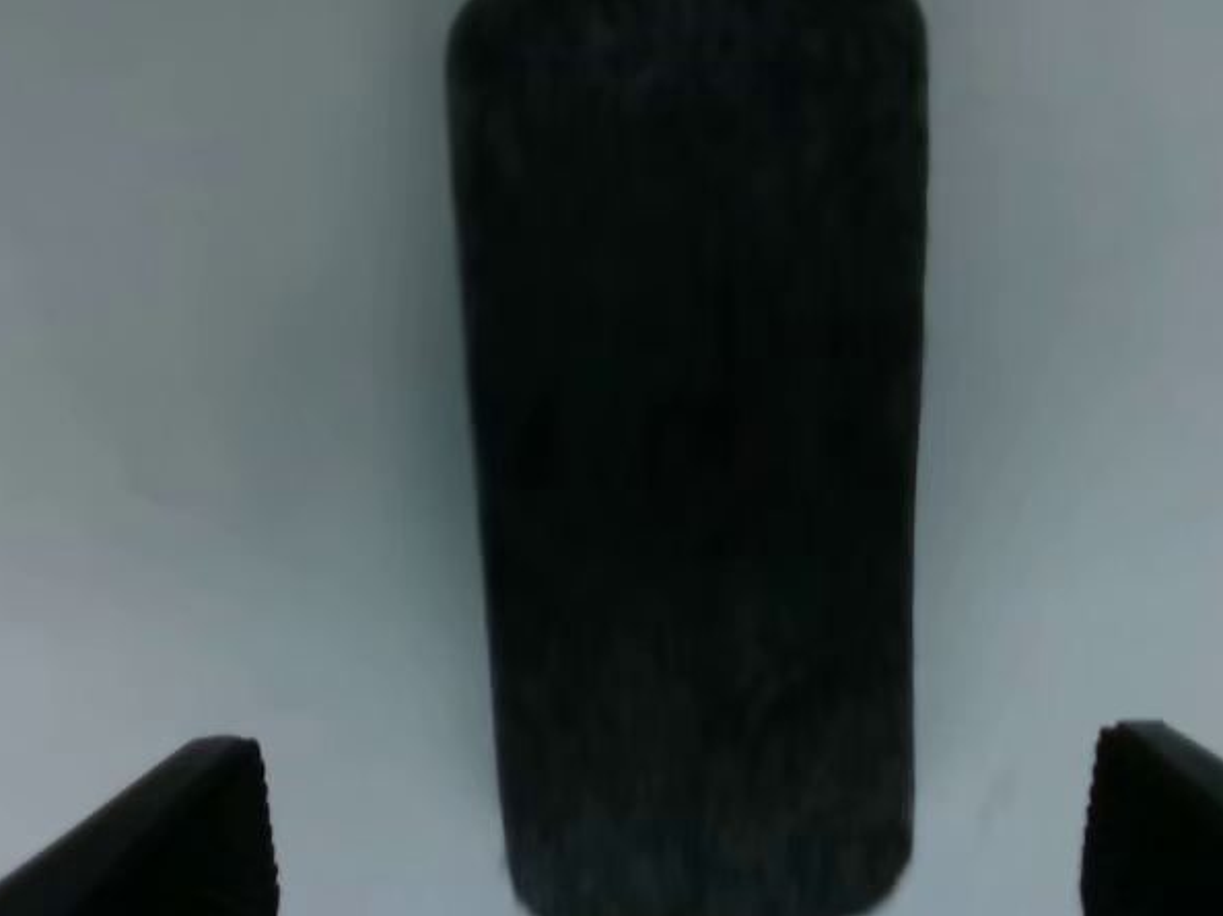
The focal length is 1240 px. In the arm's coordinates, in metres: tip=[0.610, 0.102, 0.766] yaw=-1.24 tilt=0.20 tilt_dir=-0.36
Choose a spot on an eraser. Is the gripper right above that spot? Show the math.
Eraser: at (688, 437)
Spot straight below the gripper: (646, 660)
Offset right in the image ≈ 0.005 m
Offset up in the image ≈ 0.028 m
Image right, in the arm's axes = (cos(yaw), sin(yaw)) = (cos(-1.24), sin(-1.24)) = (0.325, -0.946)
Image up, in the arm's axes = (-sin(yaw), cos(yaw)) = (0.946, 0.325)
Move = offset right × image right + offset up × image up = 0.005 × (0.325, -0.946) + 0.028 × (0.946, 0.325) = (0.028, 0.004) m
New position = tip + move = (0.610, 0.102) + (0.028, 0.004) = (0.638, 0.106) m
Length of the move = √(0.028² + 0.004²) = 0.028 m
Lined up (within 0.02 m)? 0.028 ≥ 0.02, so no
